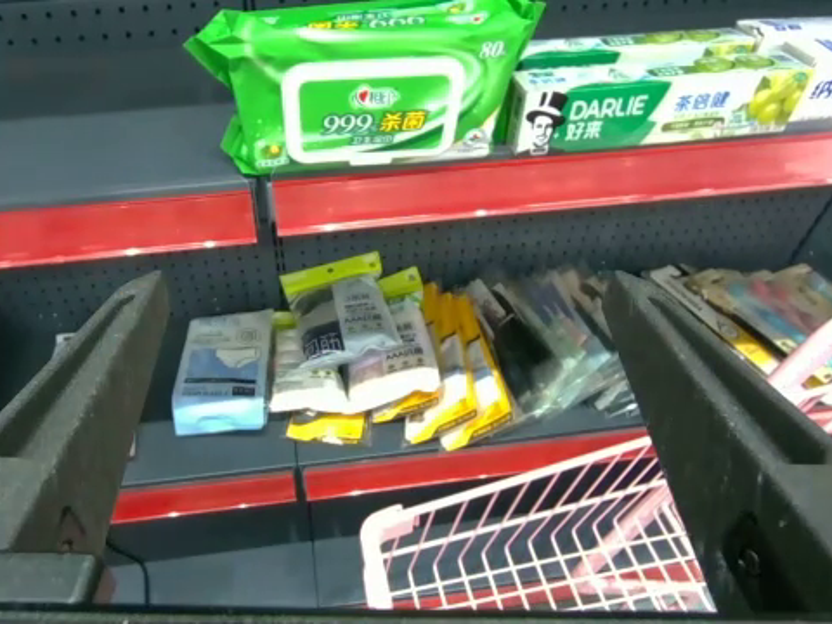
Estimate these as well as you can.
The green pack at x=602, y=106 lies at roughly 41.4cm from the camera.
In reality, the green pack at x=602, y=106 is 5.8cm wide.
